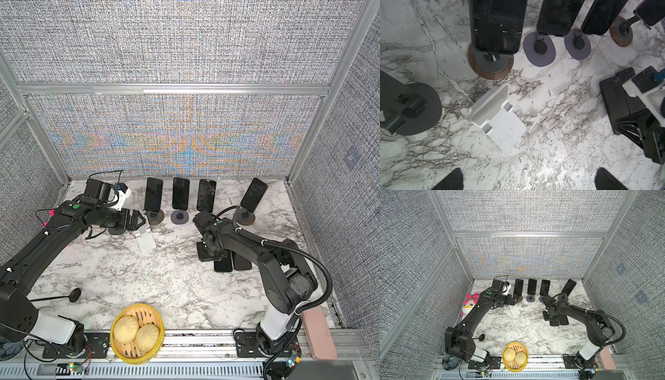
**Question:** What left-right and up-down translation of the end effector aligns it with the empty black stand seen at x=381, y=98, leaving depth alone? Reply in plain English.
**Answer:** To point right at the empty black stand seen at x=381, y=98, I need to shift 16.8 cm left and 1.8 cm up.

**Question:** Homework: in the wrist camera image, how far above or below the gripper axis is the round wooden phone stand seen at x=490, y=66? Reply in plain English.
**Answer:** According to the wrist camera, the round wooden phone stand seen at x=490, y=66 sits relative to the claw's center line at 1.7 cm up.

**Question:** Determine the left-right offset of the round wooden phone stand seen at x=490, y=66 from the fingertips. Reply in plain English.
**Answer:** Taken left-right from the claw, the round wooden phone stand seen at x=490, y=66 is located 7.4 cm left.

